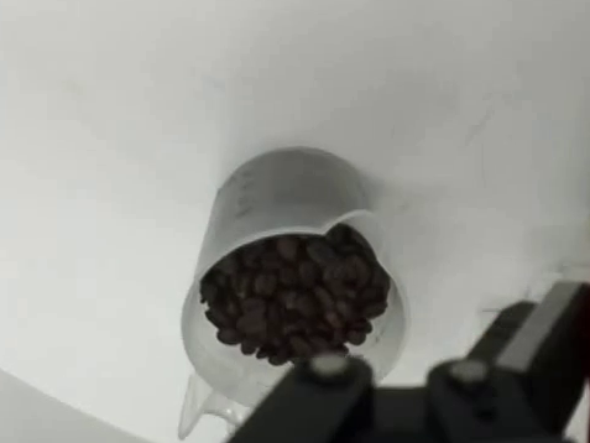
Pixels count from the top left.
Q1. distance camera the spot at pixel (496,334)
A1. 5.8 inches

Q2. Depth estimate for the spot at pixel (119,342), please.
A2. 17.6 inches

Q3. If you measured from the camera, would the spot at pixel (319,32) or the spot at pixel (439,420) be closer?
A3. the spot at pixel (439,420)

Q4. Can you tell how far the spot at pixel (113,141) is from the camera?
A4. 15.5 inches

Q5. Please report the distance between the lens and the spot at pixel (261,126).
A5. 15.3 inches

